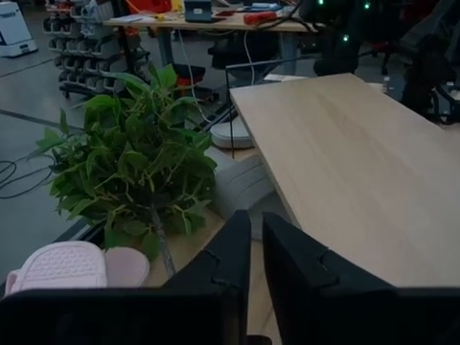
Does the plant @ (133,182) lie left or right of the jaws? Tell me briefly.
Left, I think.
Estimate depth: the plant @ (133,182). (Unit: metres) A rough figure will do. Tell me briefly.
It's about 0.34 metres away.
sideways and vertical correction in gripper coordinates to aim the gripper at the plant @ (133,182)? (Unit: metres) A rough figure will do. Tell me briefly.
You'd move 0.11 metres to the left and 0.07 metres down.
